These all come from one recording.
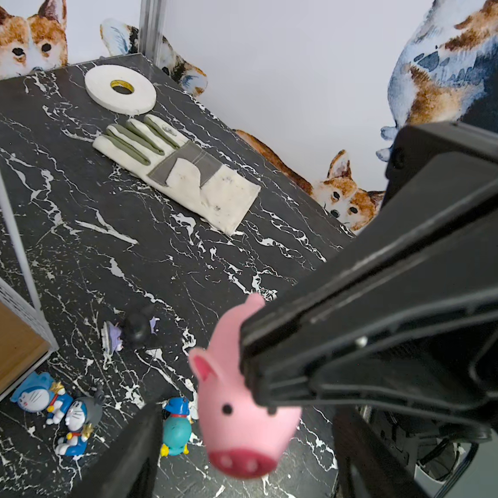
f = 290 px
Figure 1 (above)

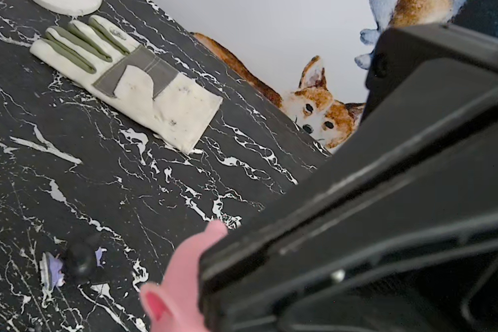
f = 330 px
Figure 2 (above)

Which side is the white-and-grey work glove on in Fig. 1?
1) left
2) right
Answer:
1
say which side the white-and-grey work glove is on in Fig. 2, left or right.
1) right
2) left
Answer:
2
